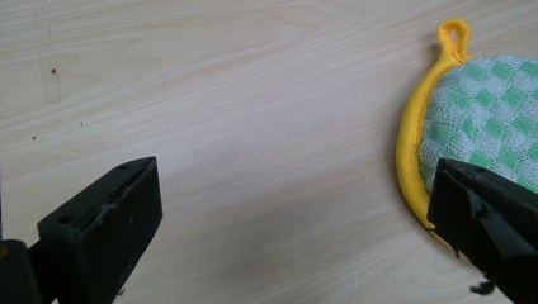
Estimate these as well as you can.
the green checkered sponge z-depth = 139 millimeters.
